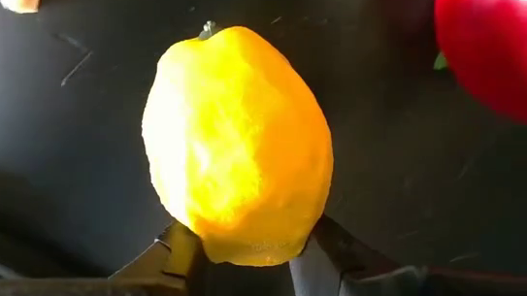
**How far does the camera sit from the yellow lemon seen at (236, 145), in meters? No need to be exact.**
approximately 0.07 m

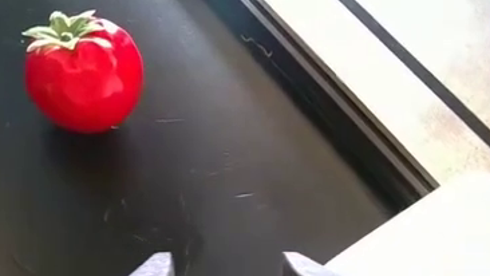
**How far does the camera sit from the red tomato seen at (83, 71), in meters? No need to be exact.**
approximately 0.24 m

